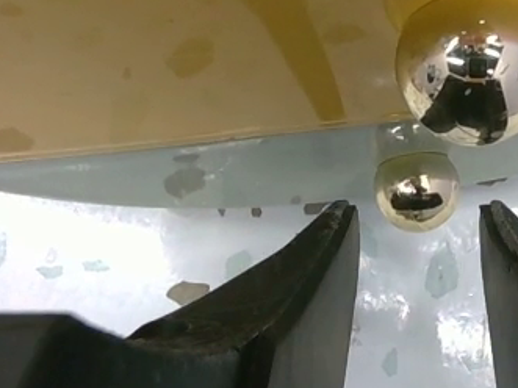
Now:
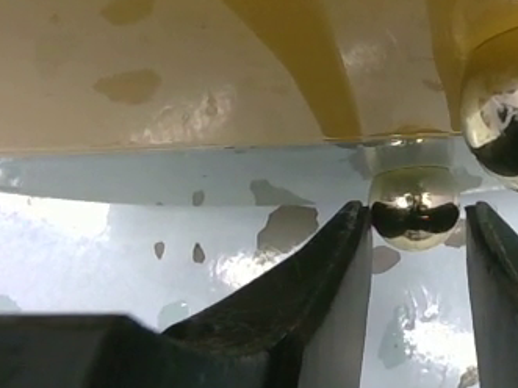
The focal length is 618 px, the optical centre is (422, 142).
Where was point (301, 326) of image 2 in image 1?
on the gripper
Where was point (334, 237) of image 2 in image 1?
on the gripper
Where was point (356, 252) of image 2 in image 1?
on the gripper
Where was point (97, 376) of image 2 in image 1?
on the gripper
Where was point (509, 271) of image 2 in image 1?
on the gripper
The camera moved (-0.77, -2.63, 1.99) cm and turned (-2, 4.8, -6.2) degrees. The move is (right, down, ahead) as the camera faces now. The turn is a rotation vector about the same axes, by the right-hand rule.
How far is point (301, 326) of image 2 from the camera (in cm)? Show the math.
Match in image 1: it moves with the camera, so can't triangulate
Estimated depth: about 7.4 cm
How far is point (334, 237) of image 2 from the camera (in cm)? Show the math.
Match in image 1: it moves with the camera, so can't triangulate
Estimated depth: about 11.8 cm
